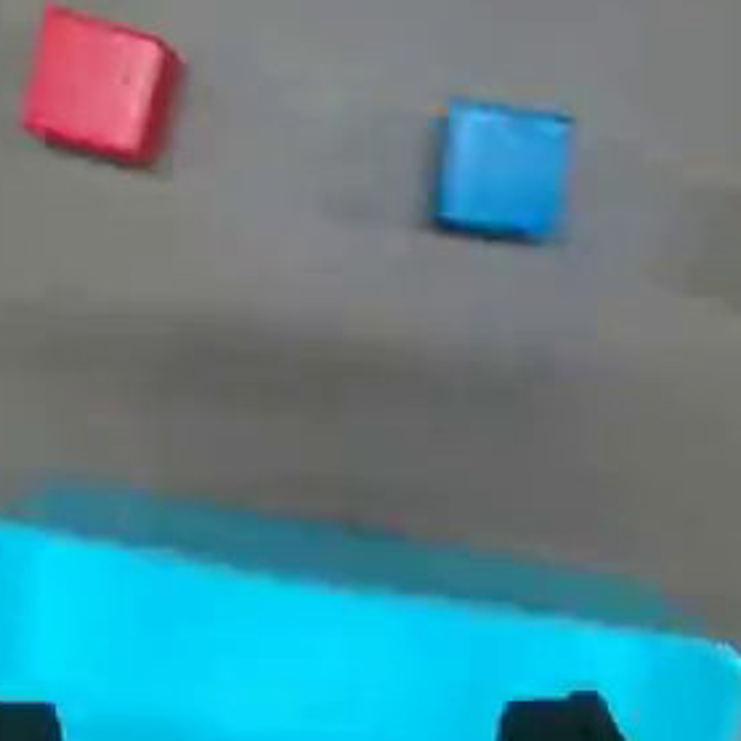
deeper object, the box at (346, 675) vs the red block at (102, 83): the box
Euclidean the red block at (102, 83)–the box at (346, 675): 0.295 m
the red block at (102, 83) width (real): 0.061 m
